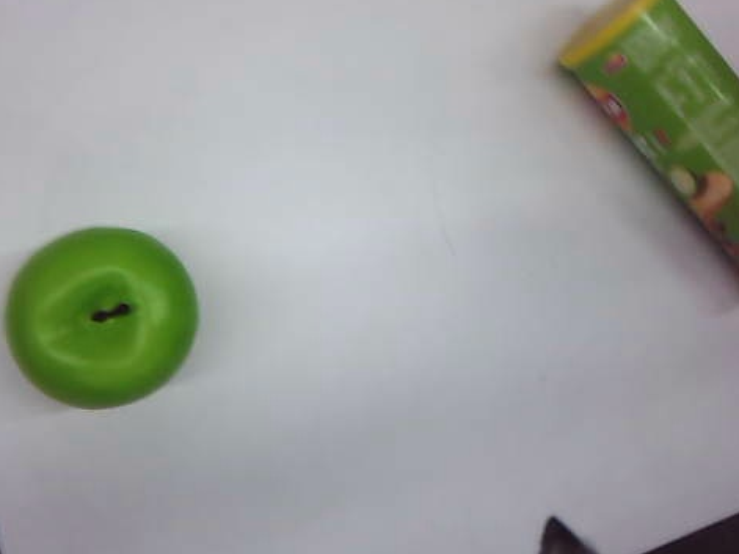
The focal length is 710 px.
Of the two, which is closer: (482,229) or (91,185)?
(91,185)

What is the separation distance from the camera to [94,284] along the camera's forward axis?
287 mm

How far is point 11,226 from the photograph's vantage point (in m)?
0.340

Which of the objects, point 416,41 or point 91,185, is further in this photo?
point 416,41

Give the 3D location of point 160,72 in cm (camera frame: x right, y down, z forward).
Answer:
(-11.1, -10.9, 37.2)

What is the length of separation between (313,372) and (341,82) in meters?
0.166

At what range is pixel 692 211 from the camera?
1.495 feet

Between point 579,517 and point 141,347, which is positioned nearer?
point 141,347

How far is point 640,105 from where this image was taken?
0.418 meters

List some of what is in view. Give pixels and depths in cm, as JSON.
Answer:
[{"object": "can", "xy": [705, 138], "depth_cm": 41.5}, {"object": "apple", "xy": [102, 317], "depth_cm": 29.0}]

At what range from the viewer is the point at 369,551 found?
38.3cm

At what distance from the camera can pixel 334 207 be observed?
0.397 m

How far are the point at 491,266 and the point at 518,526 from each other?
0.489 ft

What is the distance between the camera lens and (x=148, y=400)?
35.3 centimetres

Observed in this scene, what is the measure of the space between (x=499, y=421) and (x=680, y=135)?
7.64 inches

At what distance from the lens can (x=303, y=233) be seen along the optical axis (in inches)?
15.33

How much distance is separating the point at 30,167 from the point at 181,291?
0.113m

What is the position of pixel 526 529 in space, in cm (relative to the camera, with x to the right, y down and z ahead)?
(8.9, 14.4, 41.6)
